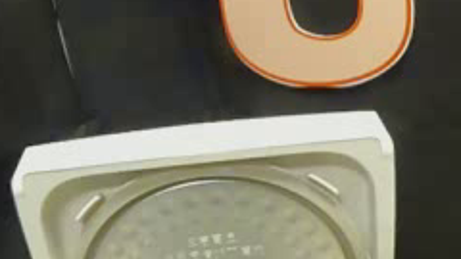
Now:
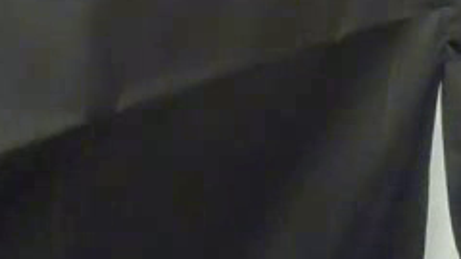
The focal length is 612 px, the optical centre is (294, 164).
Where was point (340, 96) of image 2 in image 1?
out of view
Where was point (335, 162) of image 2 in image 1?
out of view
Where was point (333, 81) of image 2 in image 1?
out of view
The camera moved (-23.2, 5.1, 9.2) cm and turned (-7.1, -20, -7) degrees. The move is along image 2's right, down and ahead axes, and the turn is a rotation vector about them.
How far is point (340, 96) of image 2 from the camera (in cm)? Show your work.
In image 1: out of view, so can't triangulate
Depth by eye ≈ 85.4 cm
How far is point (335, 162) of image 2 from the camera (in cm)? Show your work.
In image 1: out of view, so can't triangulate
Depth by eye ≈ 87.6 cm
